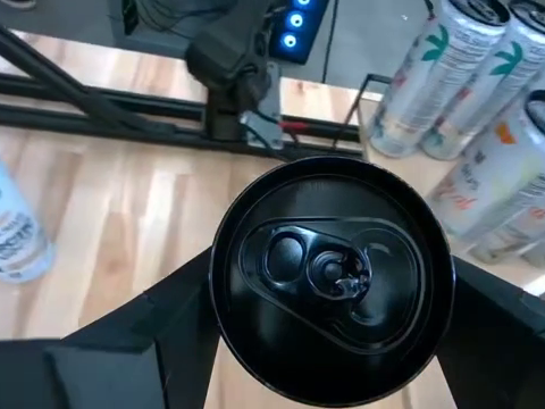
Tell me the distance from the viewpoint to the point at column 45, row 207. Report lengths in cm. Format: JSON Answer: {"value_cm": 43.7}
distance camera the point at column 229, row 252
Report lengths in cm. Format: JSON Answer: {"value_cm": 9.2}
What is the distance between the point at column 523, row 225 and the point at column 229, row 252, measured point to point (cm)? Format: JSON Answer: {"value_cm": 28.3}
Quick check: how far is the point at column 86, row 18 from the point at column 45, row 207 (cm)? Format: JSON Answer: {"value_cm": 173.7}
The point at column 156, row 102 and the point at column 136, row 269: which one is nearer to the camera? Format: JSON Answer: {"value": "point at column 136, row 269"}
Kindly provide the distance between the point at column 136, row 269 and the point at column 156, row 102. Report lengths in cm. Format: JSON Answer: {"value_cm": 24.5}
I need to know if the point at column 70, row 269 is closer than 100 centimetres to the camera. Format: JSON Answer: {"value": true}
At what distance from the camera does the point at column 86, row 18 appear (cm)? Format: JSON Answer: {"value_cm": 179.2}
